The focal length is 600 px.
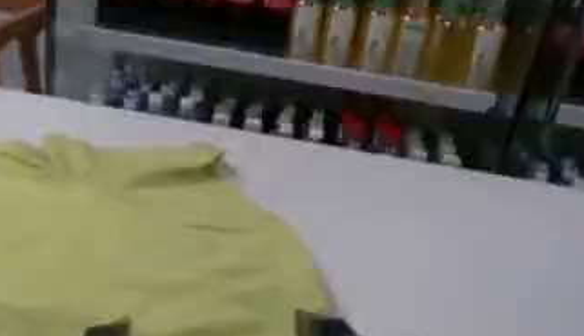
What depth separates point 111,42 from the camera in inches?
50.71

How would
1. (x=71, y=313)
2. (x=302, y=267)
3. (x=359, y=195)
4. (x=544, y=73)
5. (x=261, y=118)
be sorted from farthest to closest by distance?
1. (x=261, y=118)
2. (x=544, y=73)
3. (x=359, y=195)
4. (x=302, y=267)
5. (x=71, y=313)

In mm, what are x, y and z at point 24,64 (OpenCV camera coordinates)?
(-664, -259, 1434)

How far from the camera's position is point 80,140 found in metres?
0.48

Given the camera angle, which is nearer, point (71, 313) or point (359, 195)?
point (71, 313)

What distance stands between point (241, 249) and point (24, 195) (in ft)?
0.50

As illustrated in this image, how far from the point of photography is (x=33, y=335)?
254 millimetres

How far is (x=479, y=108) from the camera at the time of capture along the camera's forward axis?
1.30 metres

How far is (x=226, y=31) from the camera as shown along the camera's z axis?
1.32 metres

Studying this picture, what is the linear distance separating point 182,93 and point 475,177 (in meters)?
0.98

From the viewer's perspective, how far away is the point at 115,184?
1.403ft

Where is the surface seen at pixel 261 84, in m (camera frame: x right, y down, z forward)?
(-0.083, -0.208, 1.534)

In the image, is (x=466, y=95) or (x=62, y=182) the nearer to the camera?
(x=62, y=182)

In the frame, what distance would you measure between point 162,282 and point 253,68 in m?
1.00

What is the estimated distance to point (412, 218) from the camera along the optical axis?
0.47 meters

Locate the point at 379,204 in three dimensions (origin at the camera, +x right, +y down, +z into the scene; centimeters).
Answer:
(6.5, 2.9, 48.0)

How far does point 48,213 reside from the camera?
37.2 cm

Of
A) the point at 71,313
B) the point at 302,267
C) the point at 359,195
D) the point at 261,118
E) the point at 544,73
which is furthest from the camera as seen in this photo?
the point at 261,118

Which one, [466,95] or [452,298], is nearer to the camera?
[452,298]

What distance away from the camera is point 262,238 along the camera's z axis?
15.29 inches

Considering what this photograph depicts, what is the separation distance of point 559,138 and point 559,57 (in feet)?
1.21

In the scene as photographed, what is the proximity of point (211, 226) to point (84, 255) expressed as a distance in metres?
0.09

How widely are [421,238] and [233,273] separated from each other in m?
0.15
